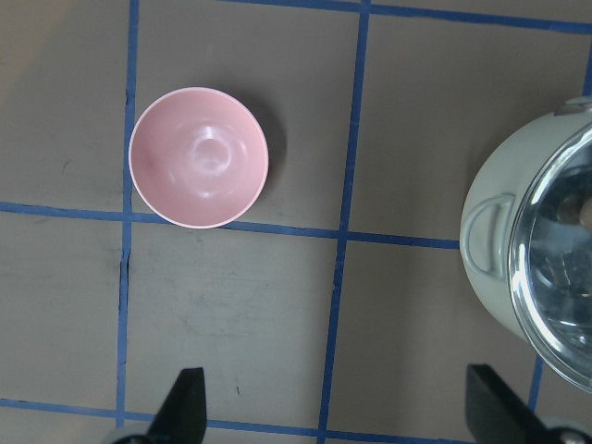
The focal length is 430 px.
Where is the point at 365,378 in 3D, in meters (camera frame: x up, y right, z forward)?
(-0.180, 0.075, 0.489)

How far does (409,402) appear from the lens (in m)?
0.492

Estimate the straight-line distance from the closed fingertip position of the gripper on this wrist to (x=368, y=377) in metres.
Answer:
0.356

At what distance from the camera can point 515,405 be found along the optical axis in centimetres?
11.6

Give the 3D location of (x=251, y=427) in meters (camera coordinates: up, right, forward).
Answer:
(-0.242, -0.057, 0.500)

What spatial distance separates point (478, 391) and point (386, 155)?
348 mm

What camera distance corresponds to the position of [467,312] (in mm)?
477

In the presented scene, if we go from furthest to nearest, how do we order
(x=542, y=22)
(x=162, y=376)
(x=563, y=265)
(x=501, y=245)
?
(x=162, y=376) > (x=542, y=22) > (x=563, y=265) > (x=501, y=245)

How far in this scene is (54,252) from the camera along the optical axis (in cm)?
47.8

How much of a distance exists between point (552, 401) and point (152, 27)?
605 millimetres

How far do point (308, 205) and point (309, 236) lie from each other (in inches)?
1.33

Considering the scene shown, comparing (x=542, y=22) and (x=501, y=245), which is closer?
(x=501, y=245)

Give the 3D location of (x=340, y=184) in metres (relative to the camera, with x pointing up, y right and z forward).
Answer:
(0.040, 0.044, 0.463)

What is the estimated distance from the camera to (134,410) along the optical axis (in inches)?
19.69

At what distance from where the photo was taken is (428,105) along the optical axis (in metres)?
0.451

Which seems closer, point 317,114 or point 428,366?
point 317,114

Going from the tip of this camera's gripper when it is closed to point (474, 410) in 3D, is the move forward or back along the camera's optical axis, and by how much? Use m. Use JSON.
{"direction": "back", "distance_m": 0.023}

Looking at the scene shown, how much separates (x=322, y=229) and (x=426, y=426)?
0.261m

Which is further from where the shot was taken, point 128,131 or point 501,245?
point 128,131

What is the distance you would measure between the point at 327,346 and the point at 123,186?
0.288 m

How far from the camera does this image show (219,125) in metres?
0.442

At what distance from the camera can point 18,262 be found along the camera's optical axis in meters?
0.480

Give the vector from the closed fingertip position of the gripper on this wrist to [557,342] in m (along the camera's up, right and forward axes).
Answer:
(-0.040, 0.198, 0.187)

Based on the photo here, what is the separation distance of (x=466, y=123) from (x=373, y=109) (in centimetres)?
10.0

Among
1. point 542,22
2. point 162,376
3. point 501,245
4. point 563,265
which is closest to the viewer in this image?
point 501,245

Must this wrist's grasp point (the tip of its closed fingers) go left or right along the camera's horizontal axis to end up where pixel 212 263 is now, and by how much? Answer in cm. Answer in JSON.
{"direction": "left", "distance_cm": 10.9}

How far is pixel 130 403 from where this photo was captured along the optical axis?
499 mm
